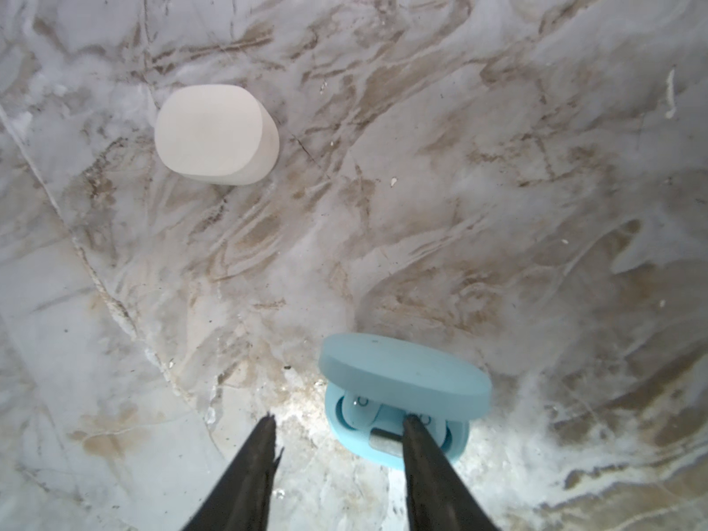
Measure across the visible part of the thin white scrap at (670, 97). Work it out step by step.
Actual size ≈ 1.9 cm
Edge pixels: (670, 118), (672, 68)
Size in pixels = √((672 − 670)² + (118 − 68)²) = 50 px
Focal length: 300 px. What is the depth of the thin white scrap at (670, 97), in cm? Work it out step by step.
Depth = focal length × actual size / size in pixels = 300 × 1.9 / 50 = 11.4 cm
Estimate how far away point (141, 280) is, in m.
0.18
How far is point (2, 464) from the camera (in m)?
0.20
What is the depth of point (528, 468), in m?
0.13
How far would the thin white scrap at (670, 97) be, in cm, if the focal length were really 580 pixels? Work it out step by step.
Depth = focal length × actual size / size in pixels = 580 × 1.9 / 50 = 22.0 cm
